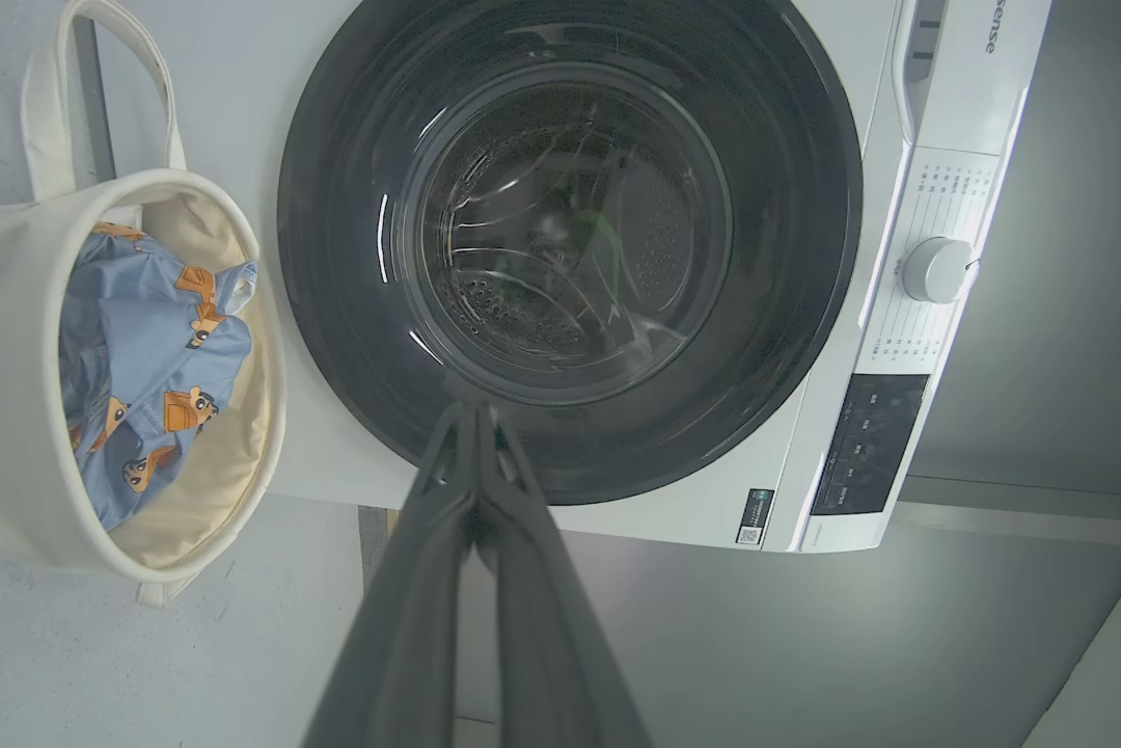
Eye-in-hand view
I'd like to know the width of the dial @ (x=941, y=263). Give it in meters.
~0.064 m

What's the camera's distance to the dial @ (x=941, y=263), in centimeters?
~43.9 cm

